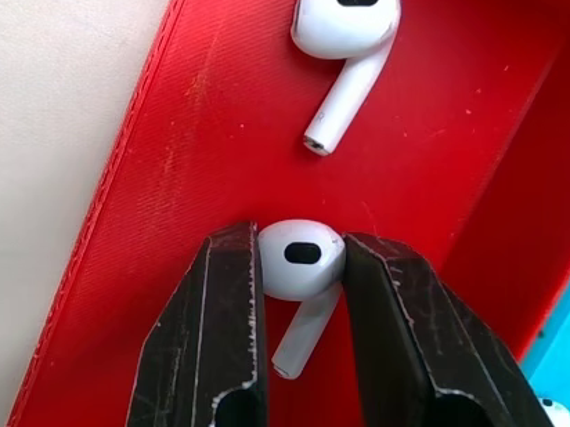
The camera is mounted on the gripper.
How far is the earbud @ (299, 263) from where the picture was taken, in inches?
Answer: about 3.7 in
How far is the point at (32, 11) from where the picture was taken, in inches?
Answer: about 3.7 in
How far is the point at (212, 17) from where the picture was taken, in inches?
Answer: about 3.8 in
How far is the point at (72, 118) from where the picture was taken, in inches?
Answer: about 3.9 in
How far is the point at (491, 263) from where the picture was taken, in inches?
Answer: about 4.1 in
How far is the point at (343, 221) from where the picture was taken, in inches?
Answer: about 4.4 in
